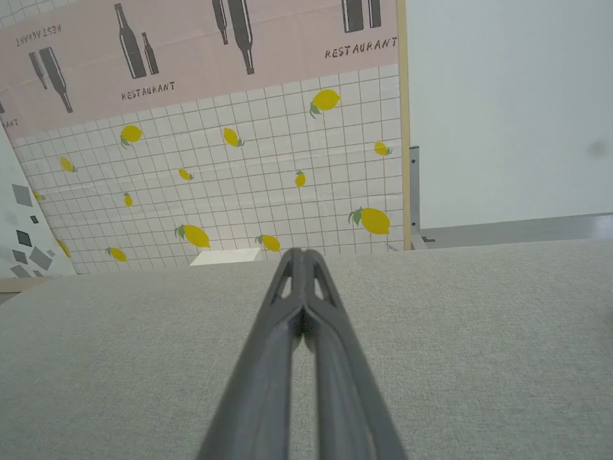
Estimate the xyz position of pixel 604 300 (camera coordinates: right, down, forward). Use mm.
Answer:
(292, 69, 310)

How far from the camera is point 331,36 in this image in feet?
2.505

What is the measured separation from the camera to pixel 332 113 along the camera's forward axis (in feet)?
2.736

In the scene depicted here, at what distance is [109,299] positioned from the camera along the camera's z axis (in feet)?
1.433

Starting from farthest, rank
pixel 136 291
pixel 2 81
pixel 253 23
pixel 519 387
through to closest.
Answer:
pixel 2 81
pixel 253 23
pixel 136 291
pixel 519 387

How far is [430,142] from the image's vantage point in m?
1.011

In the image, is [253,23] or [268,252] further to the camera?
[268,252]

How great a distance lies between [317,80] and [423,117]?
1.246ft

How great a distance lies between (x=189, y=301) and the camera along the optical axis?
15.39 inches

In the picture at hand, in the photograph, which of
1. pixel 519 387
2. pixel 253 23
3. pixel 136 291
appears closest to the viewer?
pixel 519 387

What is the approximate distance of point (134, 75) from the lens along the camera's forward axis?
85.7cm

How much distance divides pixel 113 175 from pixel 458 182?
1137mm

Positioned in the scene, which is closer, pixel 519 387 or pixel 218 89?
pixel 519 387

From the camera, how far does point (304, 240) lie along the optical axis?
1002 millimetres

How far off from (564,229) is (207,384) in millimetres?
1202

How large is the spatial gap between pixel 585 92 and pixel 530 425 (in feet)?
3.569

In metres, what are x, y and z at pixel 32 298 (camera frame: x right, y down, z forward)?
(-0.467, 0.116, 0.500)

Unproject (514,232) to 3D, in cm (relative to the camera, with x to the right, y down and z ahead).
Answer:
(68.6, 0.7, 105.2)

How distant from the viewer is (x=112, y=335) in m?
0.351

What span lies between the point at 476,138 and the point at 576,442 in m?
0.967

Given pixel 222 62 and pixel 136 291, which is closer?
pixel 136 291

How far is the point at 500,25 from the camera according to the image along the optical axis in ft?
2.818

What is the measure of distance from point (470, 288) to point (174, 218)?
3.067 ft
